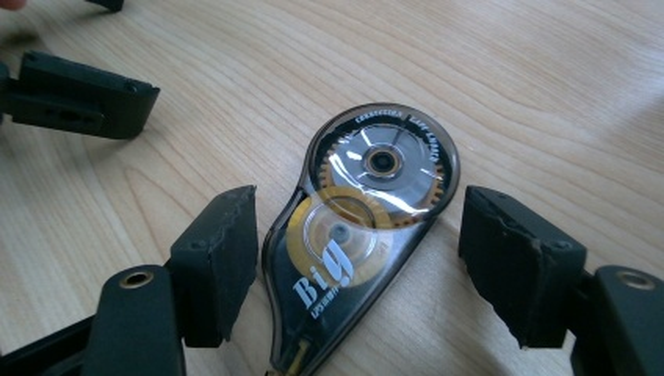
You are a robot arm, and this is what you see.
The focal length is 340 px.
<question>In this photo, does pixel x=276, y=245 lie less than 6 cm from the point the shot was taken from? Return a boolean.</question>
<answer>False</answer>
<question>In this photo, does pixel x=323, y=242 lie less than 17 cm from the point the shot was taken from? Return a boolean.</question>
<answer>True</answer>
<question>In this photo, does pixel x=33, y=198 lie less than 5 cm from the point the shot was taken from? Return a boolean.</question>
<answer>False</answer>
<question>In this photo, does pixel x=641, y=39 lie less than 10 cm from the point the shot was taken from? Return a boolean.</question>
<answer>False</answer>
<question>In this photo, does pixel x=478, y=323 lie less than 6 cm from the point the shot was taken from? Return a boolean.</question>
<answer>False</answer>
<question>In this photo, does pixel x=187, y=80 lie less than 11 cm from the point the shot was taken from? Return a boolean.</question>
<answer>False</answer>
